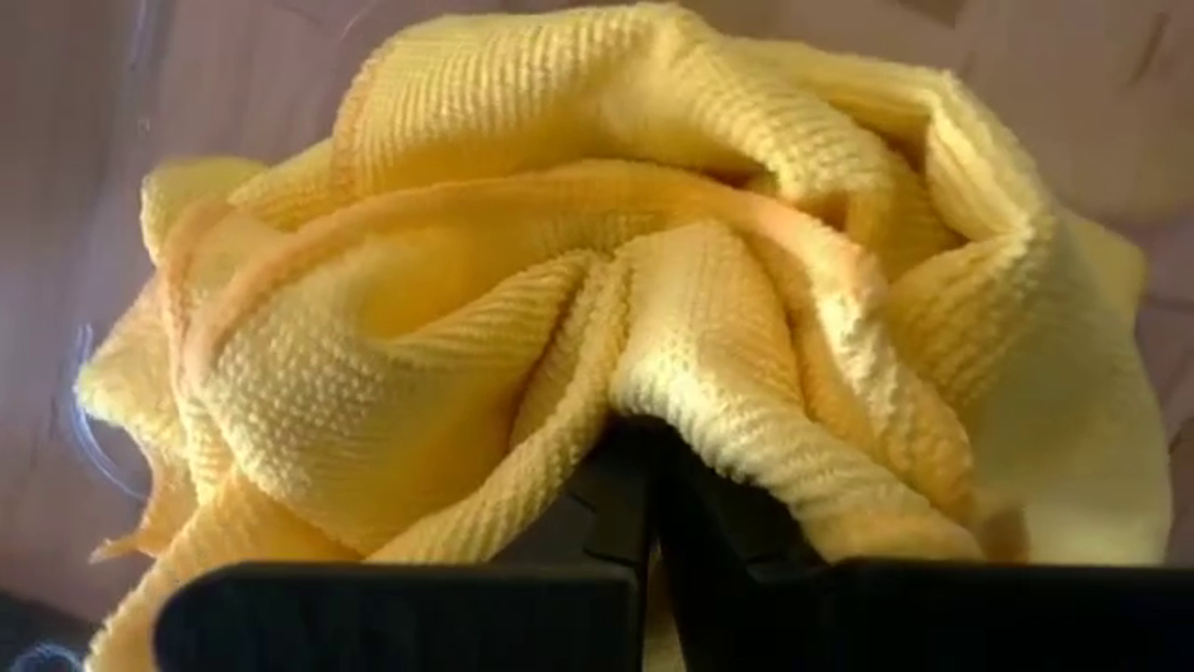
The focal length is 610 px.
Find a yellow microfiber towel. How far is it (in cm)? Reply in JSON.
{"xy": [627, 213], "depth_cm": 9.5}
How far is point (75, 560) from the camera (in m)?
0.17
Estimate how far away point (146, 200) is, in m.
0.12
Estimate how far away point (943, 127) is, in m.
0.09
